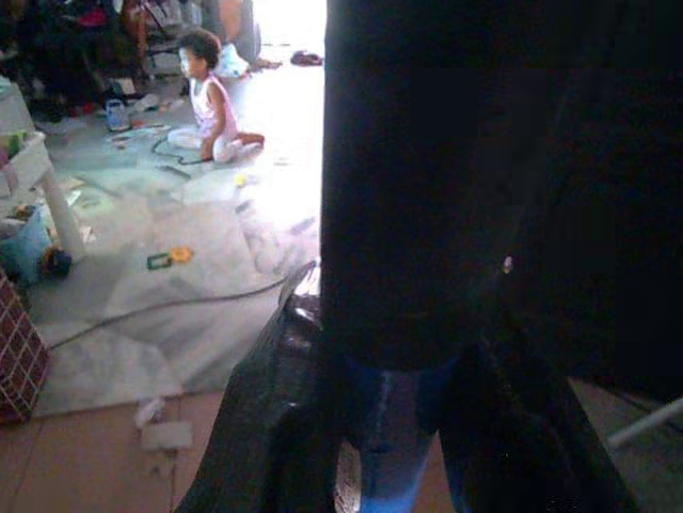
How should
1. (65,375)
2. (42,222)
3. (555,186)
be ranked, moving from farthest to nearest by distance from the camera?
(42,222)
(65,375)
(555,186)

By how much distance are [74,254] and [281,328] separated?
151.8 cm

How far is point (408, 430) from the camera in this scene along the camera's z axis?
75 millimetres

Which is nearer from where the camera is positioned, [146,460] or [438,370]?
[438,370]

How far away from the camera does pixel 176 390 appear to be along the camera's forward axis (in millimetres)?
988

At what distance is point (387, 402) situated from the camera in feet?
0.23

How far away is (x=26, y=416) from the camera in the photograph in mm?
911

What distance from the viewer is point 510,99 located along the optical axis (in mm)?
62

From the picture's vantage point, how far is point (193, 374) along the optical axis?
1.02 m

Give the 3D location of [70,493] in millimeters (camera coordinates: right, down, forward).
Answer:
(-510, 453, 814)

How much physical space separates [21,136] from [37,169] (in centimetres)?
9.1

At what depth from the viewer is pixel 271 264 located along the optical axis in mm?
1374

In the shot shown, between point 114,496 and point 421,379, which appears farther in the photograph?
point 114,496

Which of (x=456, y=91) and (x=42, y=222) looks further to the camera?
(x=42, y=222)

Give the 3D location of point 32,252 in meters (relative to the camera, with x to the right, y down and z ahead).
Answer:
(-0.906, 0.003, 1.261)

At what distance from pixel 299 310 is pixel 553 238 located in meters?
0.90

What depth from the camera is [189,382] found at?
1.01 metres

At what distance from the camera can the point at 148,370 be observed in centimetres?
103.2

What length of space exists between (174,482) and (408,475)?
90.7cm

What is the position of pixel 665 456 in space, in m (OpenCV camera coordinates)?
(0.644, 0.408, 0.868)

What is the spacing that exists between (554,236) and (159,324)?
3.217ft

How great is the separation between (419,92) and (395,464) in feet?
0.22

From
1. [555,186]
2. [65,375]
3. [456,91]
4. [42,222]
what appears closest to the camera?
[456,91]
